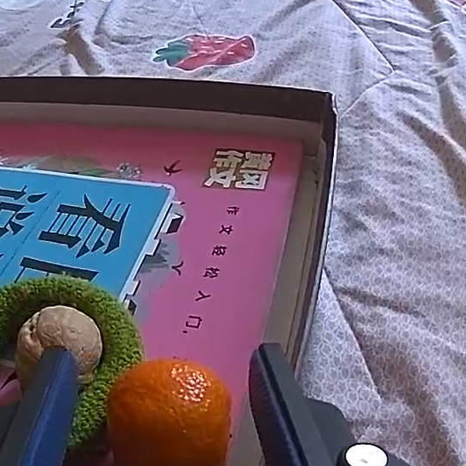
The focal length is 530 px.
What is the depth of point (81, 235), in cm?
24.0
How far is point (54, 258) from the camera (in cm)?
23.0
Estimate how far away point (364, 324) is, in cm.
18.7
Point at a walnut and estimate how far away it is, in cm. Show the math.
Position in the image: (60, 326)
Opposite edges: (15, 348), (101, 342)
Span in pixels = sqrt((101 - 15)^2 + (348 - 342)^2) = 86 px
True span: about 2.8 cm
Depth = focal length * true span / span in pixels = 530 * 2.8 / 86 = 17.3 cm
